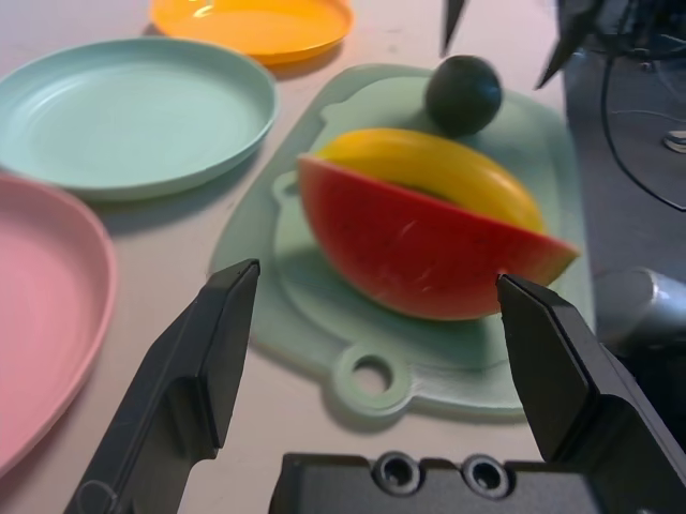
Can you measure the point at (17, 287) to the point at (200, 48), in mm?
I get 233 mm.
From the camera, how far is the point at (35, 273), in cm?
19.9 cm from the camera.
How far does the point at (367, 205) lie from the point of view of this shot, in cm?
I'd say 17.9 cm.
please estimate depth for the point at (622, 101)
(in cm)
I'd say 196.2 cm.
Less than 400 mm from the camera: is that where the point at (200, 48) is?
Yes.
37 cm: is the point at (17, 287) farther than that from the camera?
No.
